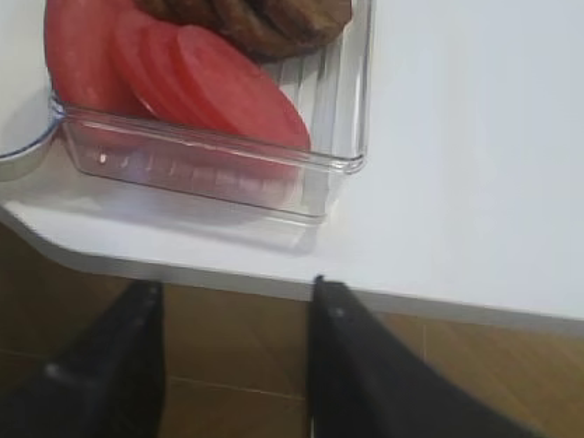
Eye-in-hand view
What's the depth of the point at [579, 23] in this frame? Somewhere near 0.435 meters.
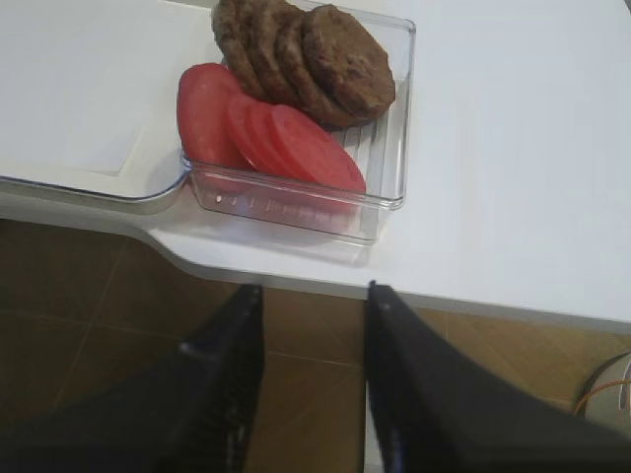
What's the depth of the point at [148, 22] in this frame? Somewhere near 0.415 meters.
